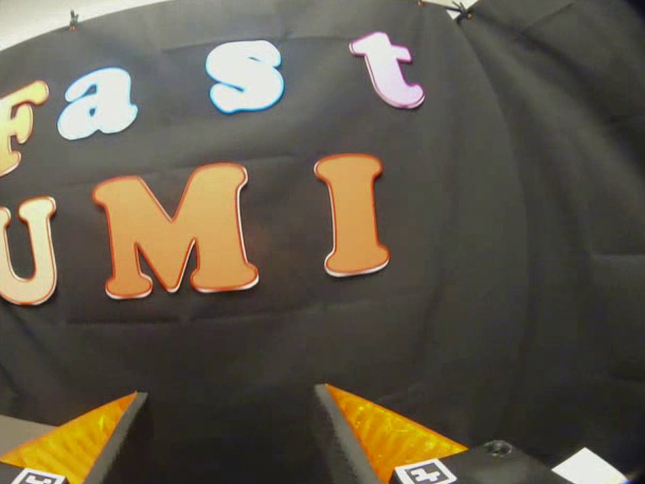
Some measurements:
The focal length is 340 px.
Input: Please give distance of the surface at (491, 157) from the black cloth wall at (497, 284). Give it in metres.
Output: 0.426
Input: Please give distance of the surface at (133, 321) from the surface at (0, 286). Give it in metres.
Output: 0.437
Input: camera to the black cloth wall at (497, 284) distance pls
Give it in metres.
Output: 0.930
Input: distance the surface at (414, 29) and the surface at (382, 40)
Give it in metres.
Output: 0.180
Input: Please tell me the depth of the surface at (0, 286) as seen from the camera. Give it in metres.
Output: 0.610
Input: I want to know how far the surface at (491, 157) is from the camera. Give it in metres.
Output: 0.927
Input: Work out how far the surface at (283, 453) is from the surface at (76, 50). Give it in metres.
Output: 1.514
